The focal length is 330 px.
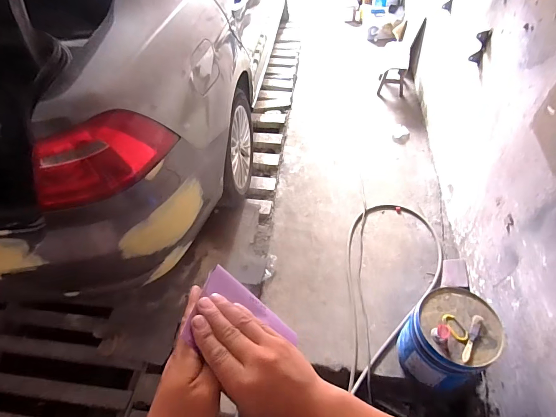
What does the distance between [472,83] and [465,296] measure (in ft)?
3.460

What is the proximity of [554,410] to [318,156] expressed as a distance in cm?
161.6

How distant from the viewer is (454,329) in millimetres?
1071

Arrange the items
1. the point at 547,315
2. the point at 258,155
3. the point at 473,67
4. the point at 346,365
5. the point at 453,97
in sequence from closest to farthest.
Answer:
the point at 547,315 < the point at 346,365 < the point at 473,67 < the point at 453,97 < the point at 258,155

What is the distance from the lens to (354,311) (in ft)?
4.852

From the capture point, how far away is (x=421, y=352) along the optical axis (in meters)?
1.119

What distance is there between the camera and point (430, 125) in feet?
7.078

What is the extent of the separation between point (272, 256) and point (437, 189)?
104.1 centimetres

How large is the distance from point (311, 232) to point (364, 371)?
706 mm

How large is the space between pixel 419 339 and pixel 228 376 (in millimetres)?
995

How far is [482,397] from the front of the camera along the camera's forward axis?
1.266 meters

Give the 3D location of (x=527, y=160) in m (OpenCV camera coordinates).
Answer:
(0.851, -0.163, 1.117)

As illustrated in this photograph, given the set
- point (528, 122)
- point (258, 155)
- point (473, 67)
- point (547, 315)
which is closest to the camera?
point (547, 315)

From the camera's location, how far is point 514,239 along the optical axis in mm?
1173

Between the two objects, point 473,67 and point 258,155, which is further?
point 258,155

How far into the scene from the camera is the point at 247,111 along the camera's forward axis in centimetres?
186.4

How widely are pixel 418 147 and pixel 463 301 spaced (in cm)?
128.8

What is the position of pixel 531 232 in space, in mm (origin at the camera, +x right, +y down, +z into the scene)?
(836, 79, 1081)

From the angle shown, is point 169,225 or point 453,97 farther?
point 453,97

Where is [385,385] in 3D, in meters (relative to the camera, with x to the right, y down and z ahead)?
(0.459, 0.751, 1.401)

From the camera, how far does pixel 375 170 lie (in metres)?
2.115

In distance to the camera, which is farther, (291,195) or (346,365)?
(291,195)

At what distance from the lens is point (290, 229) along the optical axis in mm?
1781
